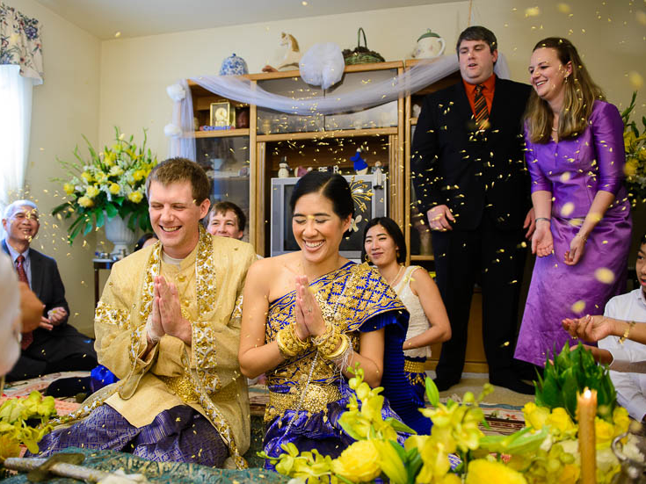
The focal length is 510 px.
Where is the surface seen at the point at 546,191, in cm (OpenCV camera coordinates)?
(119, -27, 275)

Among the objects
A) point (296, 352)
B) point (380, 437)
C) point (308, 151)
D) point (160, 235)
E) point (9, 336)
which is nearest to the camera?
point (9, 336)

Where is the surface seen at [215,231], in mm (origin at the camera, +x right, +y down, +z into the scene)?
(-627, -62, 2987)

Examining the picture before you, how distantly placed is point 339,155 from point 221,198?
1.21 metres

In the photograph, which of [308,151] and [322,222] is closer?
[322,222]

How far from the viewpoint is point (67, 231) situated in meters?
4.97

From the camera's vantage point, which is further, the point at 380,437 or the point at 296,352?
the point at 296,352

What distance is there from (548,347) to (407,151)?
2226 millimetres

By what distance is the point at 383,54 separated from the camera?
15.7 feet

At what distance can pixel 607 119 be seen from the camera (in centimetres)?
247

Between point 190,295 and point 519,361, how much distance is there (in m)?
2.46

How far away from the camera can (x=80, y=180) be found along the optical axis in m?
4.80

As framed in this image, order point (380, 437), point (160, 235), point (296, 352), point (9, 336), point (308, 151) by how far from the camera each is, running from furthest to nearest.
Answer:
1. point (308, 151)
2. point (160, 235)
3. point (296, 352)
4. point (380, 437)
5. point (9, 336)

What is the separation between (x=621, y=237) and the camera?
8.29ft

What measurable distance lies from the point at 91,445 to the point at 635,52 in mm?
4710

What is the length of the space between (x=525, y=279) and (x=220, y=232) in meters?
2.72

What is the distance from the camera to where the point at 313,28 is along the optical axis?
499 centimetres

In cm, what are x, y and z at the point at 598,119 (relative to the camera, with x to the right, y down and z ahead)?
(133, -59, 248)

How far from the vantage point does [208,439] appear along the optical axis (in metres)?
1.65

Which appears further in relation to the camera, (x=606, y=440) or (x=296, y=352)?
(x=296, y=352)

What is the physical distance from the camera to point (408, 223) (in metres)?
4.31

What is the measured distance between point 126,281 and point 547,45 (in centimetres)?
225

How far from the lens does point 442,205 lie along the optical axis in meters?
3.35
